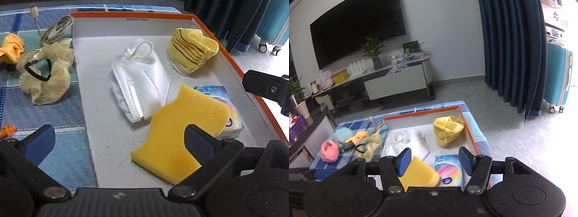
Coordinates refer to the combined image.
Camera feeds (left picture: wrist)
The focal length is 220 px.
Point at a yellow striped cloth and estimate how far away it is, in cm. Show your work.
Pixel: (191, 50)
Endpoints: (174, 31), (203, 65)
Span in the image = sqrt((203 - 174)^2 + (65 - 31)^2) = 45 px
Physical span: about 6.4 cm
Depth = focal length * physical span / span in the image = 220 * 6.4 / 45 = 31.3 cm
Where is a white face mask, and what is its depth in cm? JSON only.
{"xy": [139, 82], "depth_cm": 24.1}
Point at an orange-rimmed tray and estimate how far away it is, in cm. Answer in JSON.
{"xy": [97, 73], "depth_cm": 28.1}
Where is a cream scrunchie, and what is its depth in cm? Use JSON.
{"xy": [49, 76], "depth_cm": 24.4}
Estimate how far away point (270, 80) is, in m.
0.121
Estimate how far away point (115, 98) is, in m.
0.254
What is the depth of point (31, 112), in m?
0.234
